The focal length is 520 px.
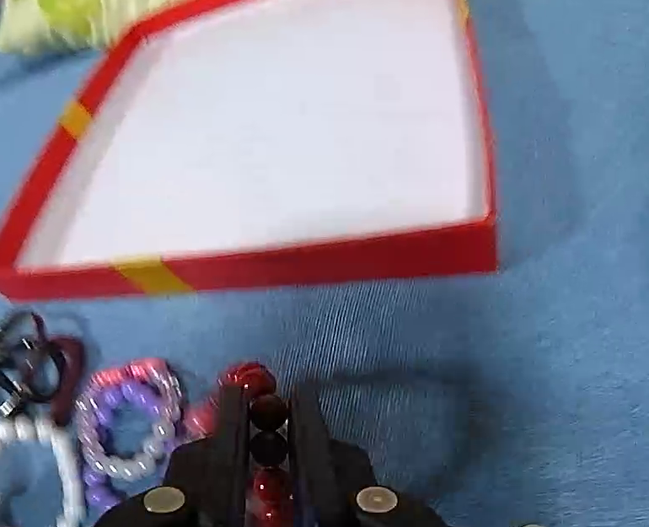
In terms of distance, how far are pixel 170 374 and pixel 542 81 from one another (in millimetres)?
219

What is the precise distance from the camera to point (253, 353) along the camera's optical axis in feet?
0.641

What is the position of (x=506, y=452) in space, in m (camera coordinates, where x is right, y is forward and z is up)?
(0.057, 0.144, -0.057)

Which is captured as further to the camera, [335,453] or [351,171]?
[351,171]

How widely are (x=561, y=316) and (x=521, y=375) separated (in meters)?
0.025

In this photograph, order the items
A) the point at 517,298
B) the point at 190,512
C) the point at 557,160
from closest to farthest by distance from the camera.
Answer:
the point at 190,512, the point at 517,298, the point at 557,160

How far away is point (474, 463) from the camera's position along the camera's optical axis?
0.146 metres

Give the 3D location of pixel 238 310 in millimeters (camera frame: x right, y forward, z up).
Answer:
(-35, 209, -19)

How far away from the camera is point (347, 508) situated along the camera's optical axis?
3.15 inches

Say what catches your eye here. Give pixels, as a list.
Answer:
- red bead bracelet [266,450]

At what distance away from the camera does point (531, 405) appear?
150 millimetres

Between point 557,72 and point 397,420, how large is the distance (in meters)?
0.186

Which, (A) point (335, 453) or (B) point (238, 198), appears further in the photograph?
(B) point (238, 198)

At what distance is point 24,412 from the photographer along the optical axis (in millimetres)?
209

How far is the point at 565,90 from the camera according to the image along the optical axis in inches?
8.71

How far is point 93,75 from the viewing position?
348 millimetres

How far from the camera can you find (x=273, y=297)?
20.8 centimetres

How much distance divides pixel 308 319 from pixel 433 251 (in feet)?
0.179
